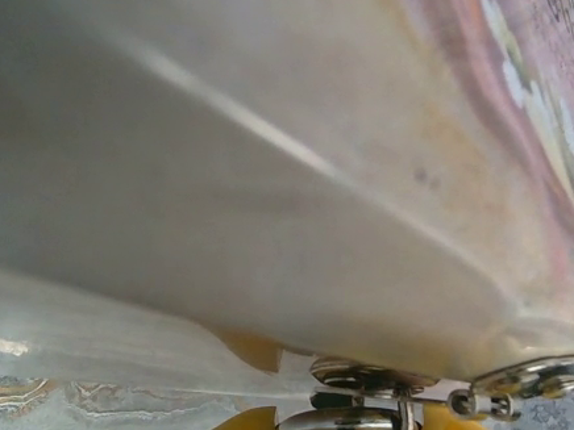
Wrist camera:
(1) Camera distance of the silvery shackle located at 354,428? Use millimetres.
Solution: 79 millimetres
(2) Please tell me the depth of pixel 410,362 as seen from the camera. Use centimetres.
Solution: 7.6 centimetres
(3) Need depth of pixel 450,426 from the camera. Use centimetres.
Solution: 7.8 centimetres
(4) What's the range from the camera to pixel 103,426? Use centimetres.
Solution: 17.4 centimetres
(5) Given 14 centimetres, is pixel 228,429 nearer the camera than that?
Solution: Yes
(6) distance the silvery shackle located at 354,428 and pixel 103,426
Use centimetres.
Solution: 12.4 centimetres
